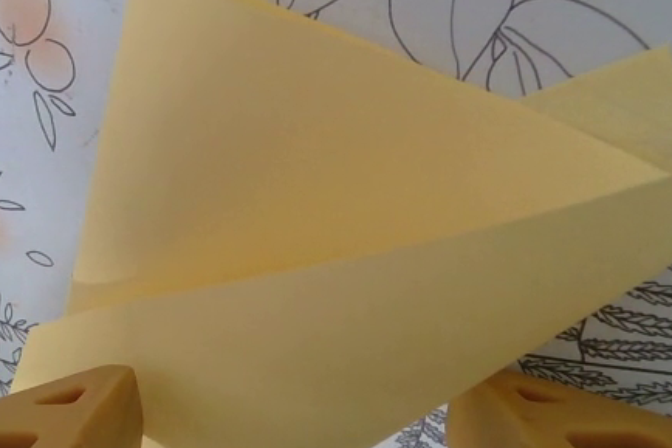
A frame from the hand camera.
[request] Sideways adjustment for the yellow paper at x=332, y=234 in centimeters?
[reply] 0.4cm to the right
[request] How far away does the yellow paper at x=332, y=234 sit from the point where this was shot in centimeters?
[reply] roughly 8.7cm
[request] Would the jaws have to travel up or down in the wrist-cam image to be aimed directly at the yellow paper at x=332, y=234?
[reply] up
